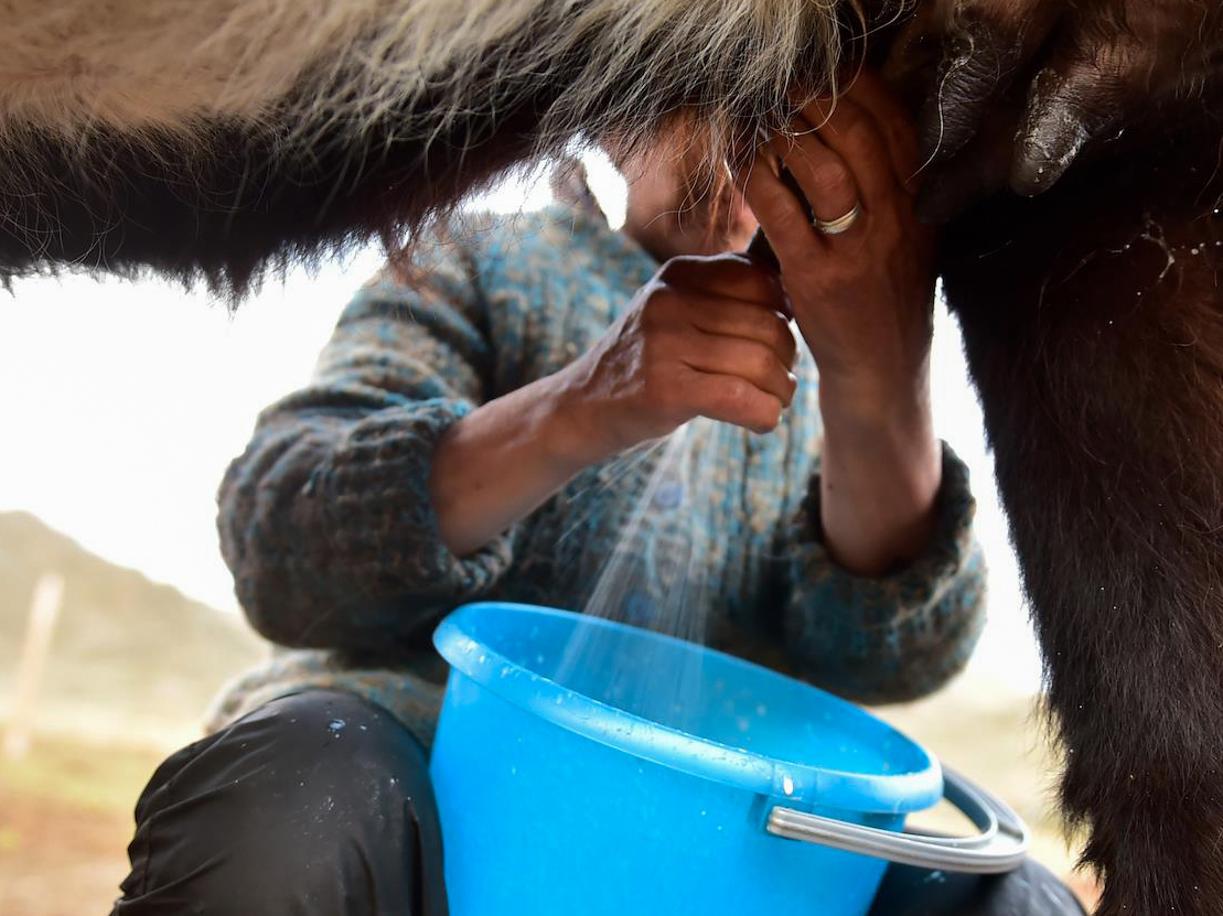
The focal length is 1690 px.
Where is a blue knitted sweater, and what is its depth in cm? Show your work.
Position in the image: (666, 525)
Edge pixels: (250, 440), (978, 577)
Span in pixels = √((978 - 250)² + (577 - 440)²) = 741 px
Physical span ≈ 49.5 cm
Depth = focal length · physical span / span in pixels = 1690 · 49.5 / 741 = 112.9 cm
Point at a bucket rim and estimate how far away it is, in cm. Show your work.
Position in the image: (682, 741)
Edge pixels: (435, 642), (937, 797)
Span in pixels = √((937 - 435)² + (797 - 642)²) = 525 px
Physical span ≈ 26.0 cm
Depth = focal length · physical span / span in pixels = 1690 · 26.0 / 525 = 83.7 cm
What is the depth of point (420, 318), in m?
1.160
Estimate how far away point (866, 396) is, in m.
0.960
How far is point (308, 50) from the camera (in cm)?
77.1
